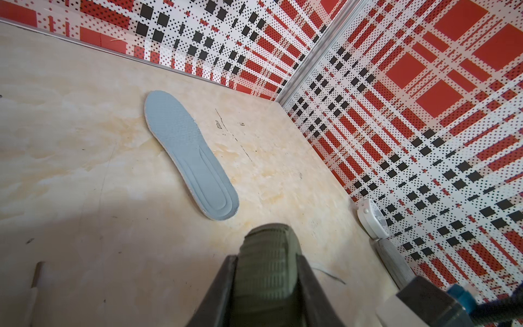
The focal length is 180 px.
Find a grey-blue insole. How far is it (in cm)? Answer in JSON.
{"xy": [171, 124], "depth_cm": 29.2}
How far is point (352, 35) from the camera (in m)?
0.603
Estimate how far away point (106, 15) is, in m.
0.321
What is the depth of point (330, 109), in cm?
66.5
